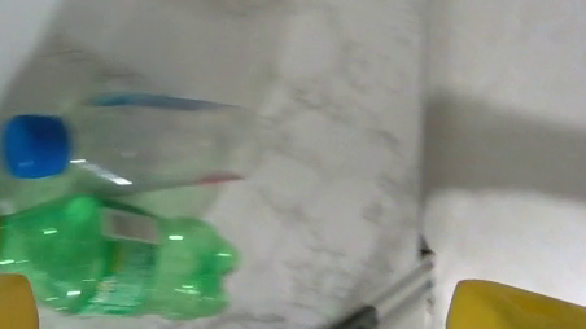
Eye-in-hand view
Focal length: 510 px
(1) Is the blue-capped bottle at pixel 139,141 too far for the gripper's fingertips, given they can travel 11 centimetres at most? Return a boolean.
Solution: True
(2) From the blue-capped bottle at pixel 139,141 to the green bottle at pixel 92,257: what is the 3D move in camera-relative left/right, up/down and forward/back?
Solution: 0.7 centimetres left, 5.6 centimetres down and 8.3 centimetres back.
